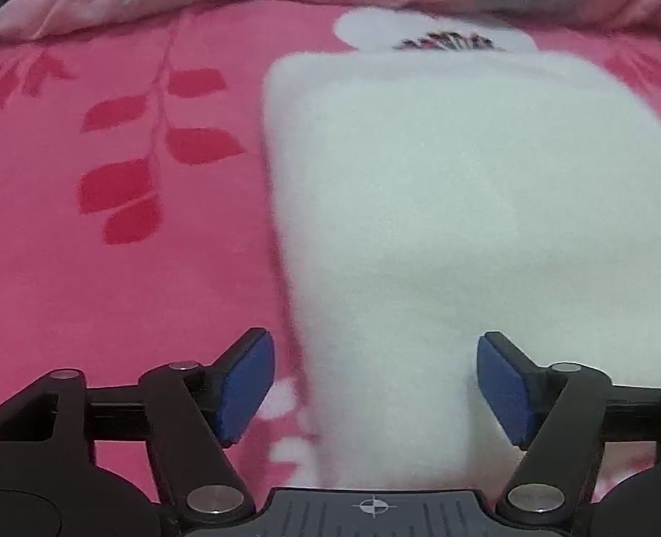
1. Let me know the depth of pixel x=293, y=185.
Close to 231 millimeters.
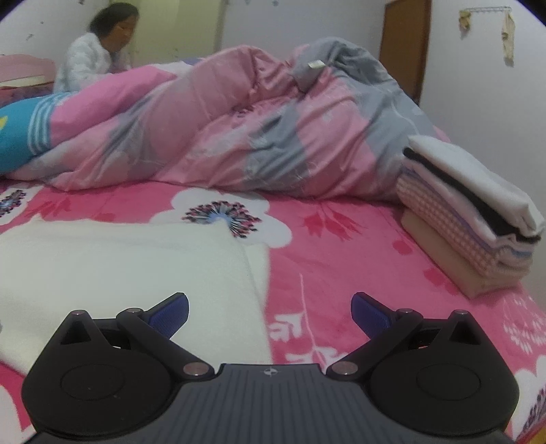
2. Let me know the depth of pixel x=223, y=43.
Close to 1854 millimeters.
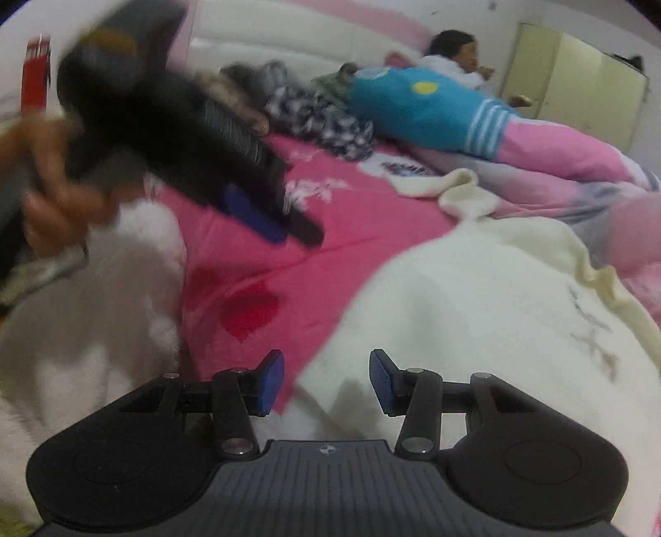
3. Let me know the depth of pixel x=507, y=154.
Close to 533 millimeters.
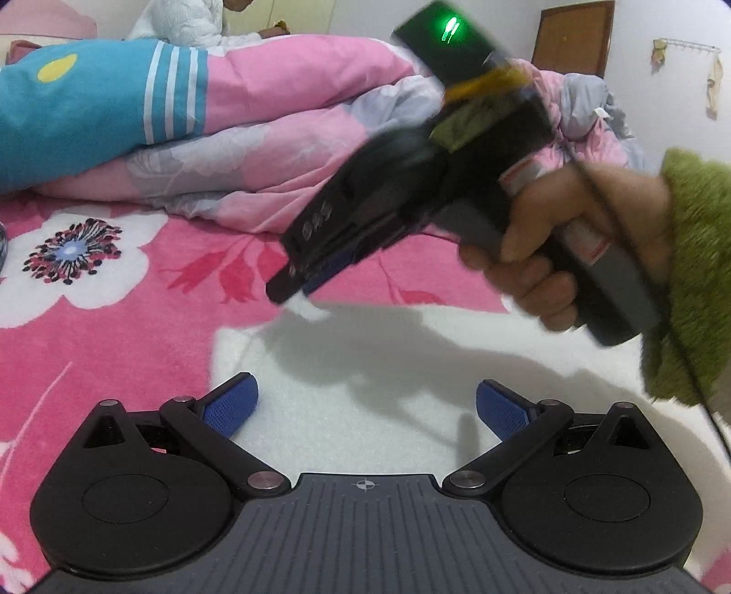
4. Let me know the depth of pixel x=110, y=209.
Close to 337 millimeters.
